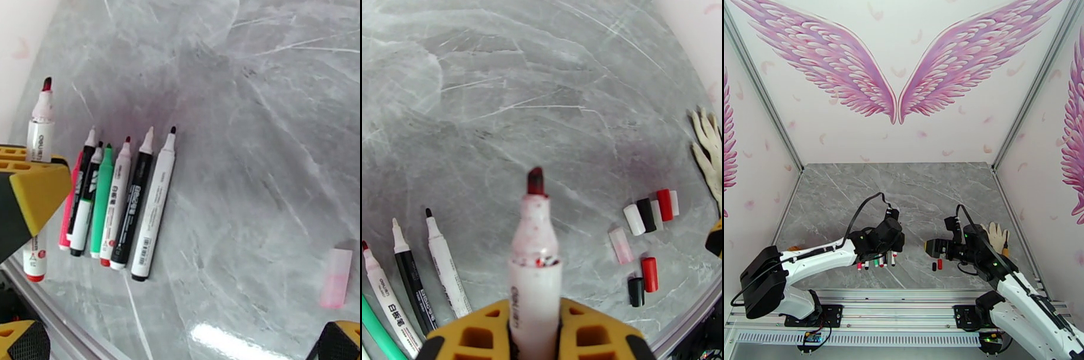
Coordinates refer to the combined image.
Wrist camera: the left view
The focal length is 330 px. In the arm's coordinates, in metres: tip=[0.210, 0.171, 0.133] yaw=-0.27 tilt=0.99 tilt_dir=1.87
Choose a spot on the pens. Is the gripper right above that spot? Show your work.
Pens: pixel (120, 198)
Spot straight below the gripper: (314, 305)
Gap right in the picture ≈ -0.177 m
Gap up in the picture ≈ 0.100 m
Picture right, in the arm's axes = (cos(yaw), sin(yaw)) = (cos(-0.27), sin(-0.27)) = (0.964, -0.267)
Picture up, in the arm's axes = (-sin(yaw), cos(yaw)) = (0.267, 0.964)
Move = gap right * picture right + gap up * picture up = -0.177 * (0.964, -0.267) + 0.100 * (0.267, 0.964) = (-0.144, 0.144) m
New position = tip + move = (0.210, 0.171) + (-0.144, 0.144) = (0.066, 0.315) m
Distance to move = sqrt((-0.144)^2 + 0.144^2) = 0.204 m
Lined up (within 0.02 m)? 0.204 >= 0.02, so no
